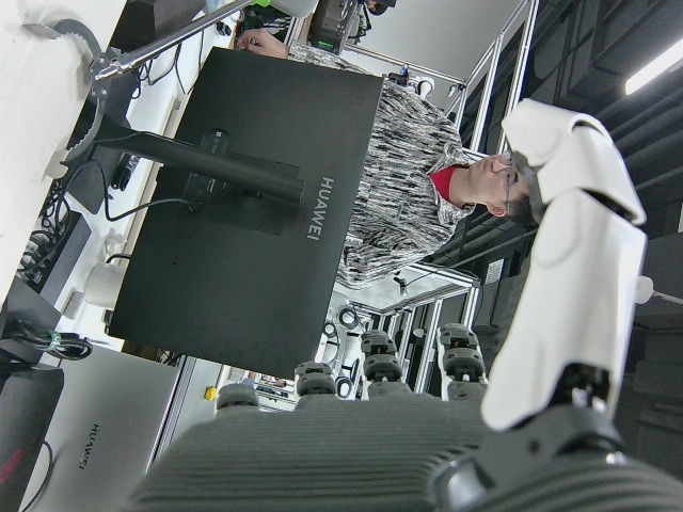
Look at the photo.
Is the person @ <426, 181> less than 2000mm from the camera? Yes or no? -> Yes.
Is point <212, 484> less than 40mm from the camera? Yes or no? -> No.
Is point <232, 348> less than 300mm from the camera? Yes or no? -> No.
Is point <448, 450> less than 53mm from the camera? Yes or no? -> No.
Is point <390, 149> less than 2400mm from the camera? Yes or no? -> Yes.
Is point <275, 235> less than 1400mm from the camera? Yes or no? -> Yes.
